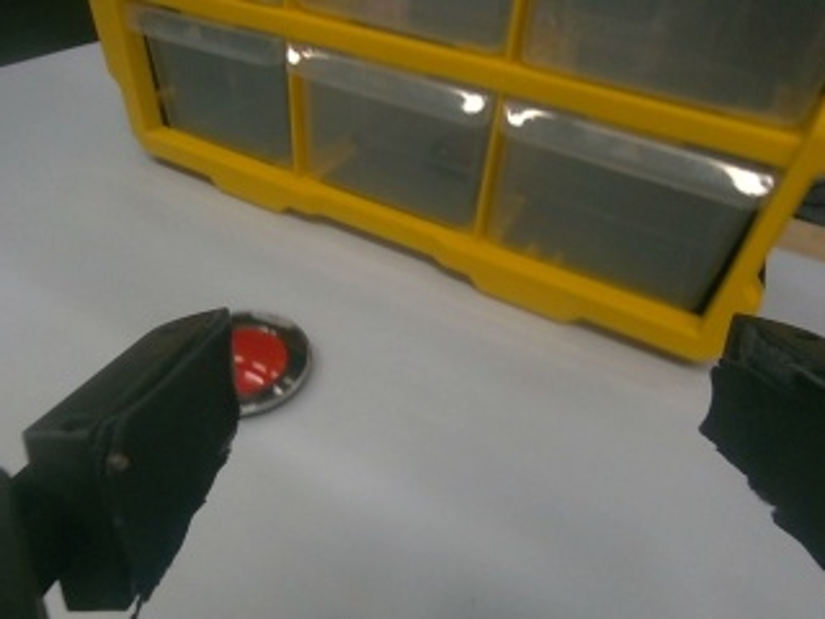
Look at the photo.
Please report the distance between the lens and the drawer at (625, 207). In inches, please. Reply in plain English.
10.3 inches or so.
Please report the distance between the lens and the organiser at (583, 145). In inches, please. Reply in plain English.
9.6 inches or so.
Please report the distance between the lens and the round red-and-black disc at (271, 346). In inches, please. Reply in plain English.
10.3 inches or so.
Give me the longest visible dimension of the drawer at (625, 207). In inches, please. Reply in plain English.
around 4.4 inches
